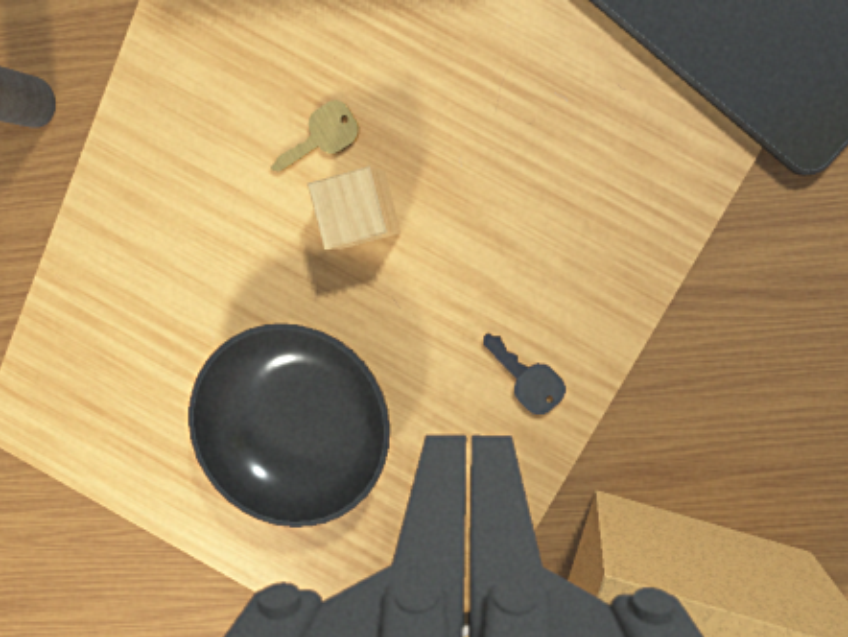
The off-center distance of the bowl at <288, 424> from the gripper centerline is 94 mm to the left.
Distance from the claw tips to the box at <745, 613> is estimated at 190 mm.
Measured along the approach axis, the fingertips are short of the key at <323, 135> by 253 mm.
Measured at the fingertips, my distance to the key at <528, 378> is 230 mm.
Counting only the direction the gripper points, the bowl at <288, 424> is ahead of the jaw tips by 229 mm.
The side-to-side move that centers the gripper on the key at <323, 135> is 71 mm to the left.
I need to move sideways to line up with the cylinder at <14, 96>, and the move is 212 mm to the left.
The remaining forward travel before the fingers are even with the block at <353, 208> is 218 mm.
